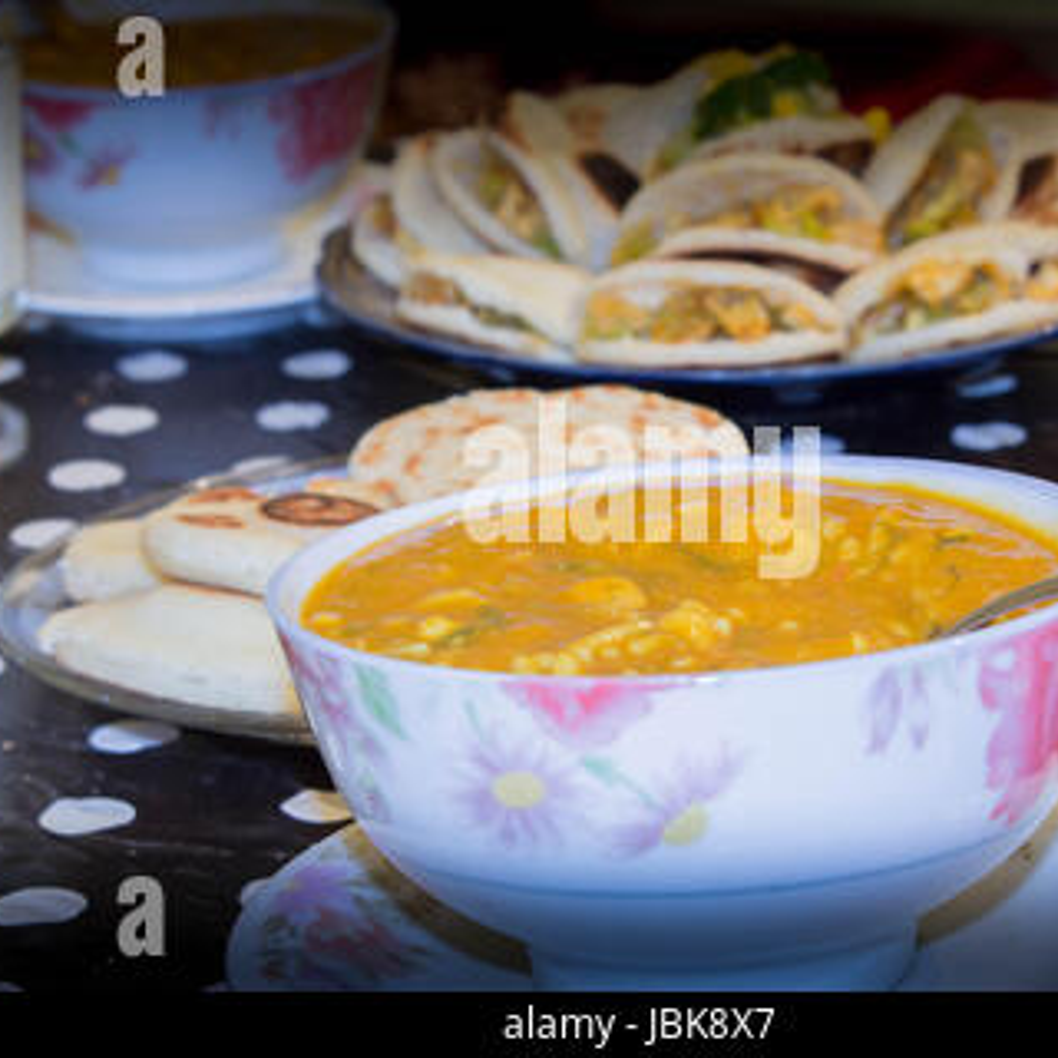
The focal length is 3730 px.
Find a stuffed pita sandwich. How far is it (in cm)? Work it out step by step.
Location: (738, 114)
Opposite edges: (606, 123), (871, 123)
Span in pixels = 871 - 606 = 265 px
Physical span: about 8.0 cm
Depth = focal length * physical span / span in pixels = 3730 * 8.0 / 265 = 112.6 cm
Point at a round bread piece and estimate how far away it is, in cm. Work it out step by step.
Location: (454, 421)
Opposite edges: (352, 454), (729, 421)
Span in pixels = sqrt((729 - 352)^2 + (454 - 421)^2) = 378 px
Physical span: about 9.1 cm
Depth = focal length * physical span / span in pixels = 3730 * 9.1 / 378 = 89.8 cm
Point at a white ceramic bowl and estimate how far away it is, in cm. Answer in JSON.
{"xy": [719, 775], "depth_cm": 63.4}
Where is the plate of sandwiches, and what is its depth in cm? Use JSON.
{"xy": [755, 233], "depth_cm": 103.7}
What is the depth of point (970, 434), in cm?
97.1
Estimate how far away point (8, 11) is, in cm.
120.9
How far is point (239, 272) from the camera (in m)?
1.145
